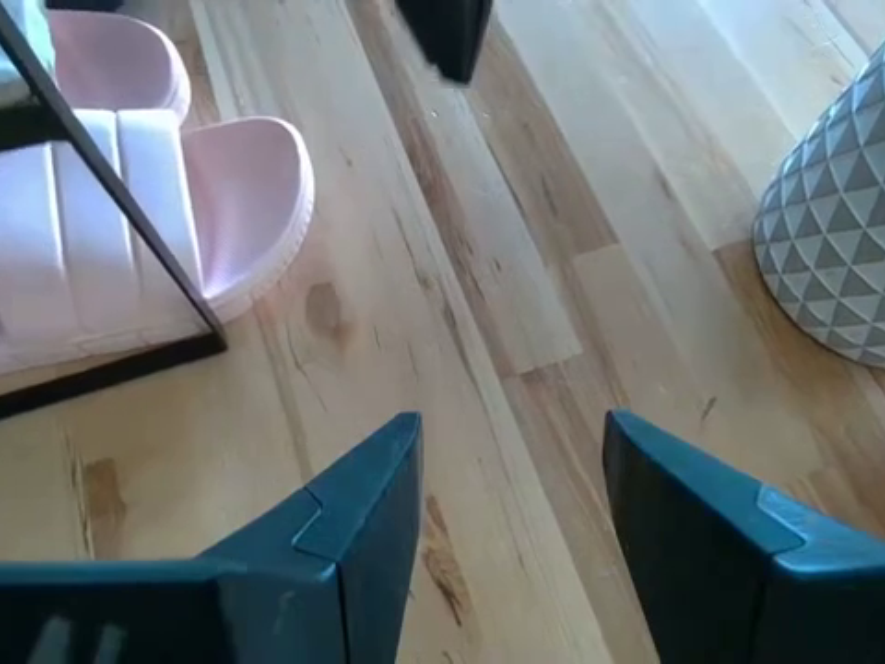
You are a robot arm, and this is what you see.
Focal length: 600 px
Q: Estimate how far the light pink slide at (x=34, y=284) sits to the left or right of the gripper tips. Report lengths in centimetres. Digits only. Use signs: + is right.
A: -16.7
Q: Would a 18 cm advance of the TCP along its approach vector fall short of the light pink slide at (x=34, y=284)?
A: Nope.
